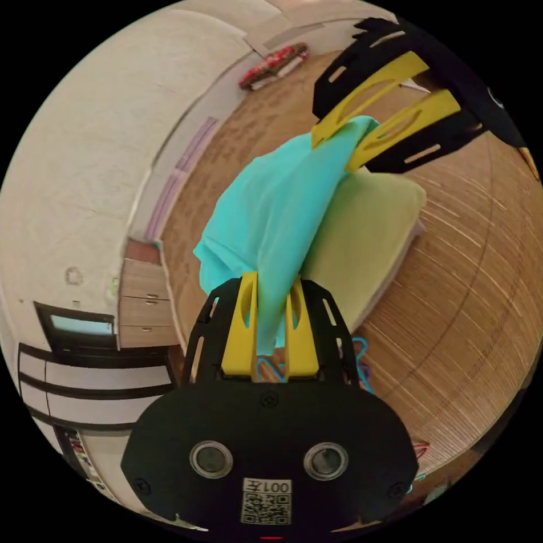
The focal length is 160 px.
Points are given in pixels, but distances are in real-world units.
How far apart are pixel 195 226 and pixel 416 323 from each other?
3.029 ft

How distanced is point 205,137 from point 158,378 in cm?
319.8

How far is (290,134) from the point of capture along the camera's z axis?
44.7 centimetres

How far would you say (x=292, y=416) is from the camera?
0.040m

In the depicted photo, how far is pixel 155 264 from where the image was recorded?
3.722 feet

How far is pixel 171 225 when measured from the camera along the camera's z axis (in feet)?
3.770

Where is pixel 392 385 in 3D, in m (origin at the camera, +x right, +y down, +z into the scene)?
(0.196, 0.185, 0.173)

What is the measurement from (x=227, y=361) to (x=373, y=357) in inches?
10.13

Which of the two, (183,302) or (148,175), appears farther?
(148,175)

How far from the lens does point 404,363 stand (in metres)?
0.173

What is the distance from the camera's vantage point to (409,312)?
0.187 metres

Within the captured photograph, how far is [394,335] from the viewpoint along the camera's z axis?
195 millimetres

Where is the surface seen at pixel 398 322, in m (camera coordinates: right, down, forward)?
(0.198, 0.079, 0.196)

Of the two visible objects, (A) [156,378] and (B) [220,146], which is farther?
(A) [156,378]

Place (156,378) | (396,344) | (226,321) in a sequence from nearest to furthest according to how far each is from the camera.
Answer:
(226,321) → (396,344) → (156,378)

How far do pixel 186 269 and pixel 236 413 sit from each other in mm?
834

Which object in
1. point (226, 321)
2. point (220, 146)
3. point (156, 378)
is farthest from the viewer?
point (156, 378)

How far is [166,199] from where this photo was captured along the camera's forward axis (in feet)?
4.023

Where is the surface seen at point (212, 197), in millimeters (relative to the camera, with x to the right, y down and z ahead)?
(-293, -366, 722)

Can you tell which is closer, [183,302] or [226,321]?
[226,321]

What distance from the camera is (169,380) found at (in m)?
1.916

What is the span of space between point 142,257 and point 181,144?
41.16 inches

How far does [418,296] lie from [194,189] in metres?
1.269
